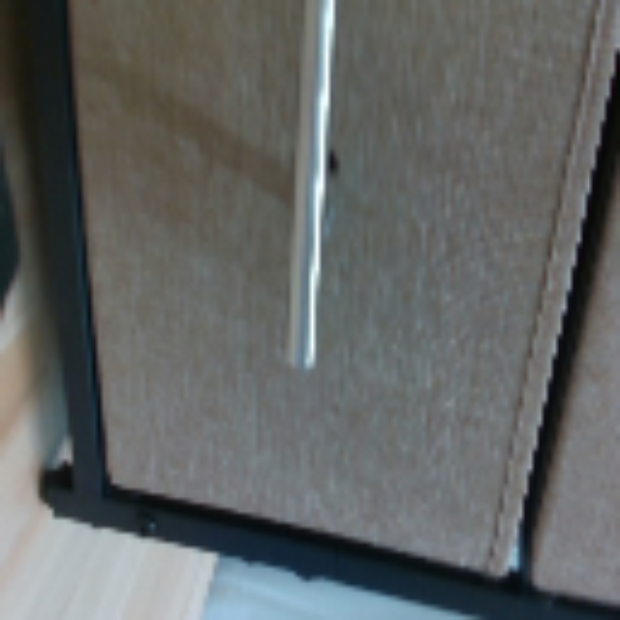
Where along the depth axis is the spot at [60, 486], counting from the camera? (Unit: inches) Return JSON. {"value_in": 11.3}
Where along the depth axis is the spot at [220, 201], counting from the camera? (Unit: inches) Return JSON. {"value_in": 9.0}
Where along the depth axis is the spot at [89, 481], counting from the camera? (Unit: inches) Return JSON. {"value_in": 11.1}
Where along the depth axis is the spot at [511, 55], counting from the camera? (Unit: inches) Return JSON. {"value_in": 7.8}
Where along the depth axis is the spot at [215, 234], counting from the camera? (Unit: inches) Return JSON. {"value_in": 9.2}
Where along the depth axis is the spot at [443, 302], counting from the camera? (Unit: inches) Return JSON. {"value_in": 9.1}
